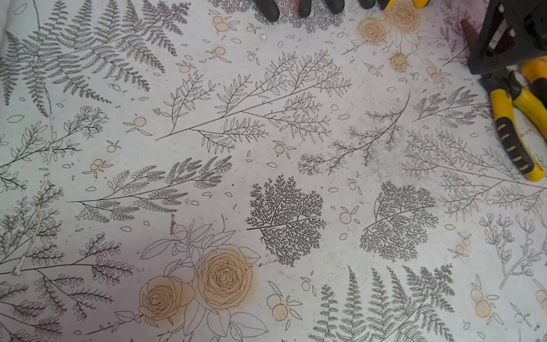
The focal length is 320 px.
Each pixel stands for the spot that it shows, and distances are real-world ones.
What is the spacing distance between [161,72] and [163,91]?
0.053 ft

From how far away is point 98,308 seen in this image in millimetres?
193

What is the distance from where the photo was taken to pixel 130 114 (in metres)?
0.24

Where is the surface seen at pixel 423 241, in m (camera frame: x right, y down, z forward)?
(0.111, 0.049, 0.226)

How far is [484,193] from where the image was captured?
24.4cm

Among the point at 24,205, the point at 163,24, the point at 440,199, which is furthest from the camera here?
the point at 163,24

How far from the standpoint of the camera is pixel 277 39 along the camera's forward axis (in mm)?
273

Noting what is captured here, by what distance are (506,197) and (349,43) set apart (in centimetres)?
17.6

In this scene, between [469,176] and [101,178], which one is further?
[469,176]

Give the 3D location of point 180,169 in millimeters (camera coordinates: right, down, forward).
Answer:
(-64, 0, 226)

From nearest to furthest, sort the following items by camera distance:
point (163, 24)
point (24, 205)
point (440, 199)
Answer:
point (24, 205) → point (440, 199) → point (163, 24)

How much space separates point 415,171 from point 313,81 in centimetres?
10.6

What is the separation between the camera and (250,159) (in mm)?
234

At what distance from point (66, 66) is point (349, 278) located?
0.25 metres

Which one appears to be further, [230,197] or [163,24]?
[163,24]

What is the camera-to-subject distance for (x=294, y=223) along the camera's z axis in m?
0.22

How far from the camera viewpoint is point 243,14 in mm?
277

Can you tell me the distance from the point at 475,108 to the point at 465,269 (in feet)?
0.44

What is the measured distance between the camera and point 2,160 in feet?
0.71

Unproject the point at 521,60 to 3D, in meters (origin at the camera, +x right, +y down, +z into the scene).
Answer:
(0.190, -0.079, 0.236)

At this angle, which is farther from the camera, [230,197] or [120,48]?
[120,48]

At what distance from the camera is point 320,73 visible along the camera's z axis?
0.27m

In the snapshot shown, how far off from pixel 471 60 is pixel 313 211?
19.7 cm
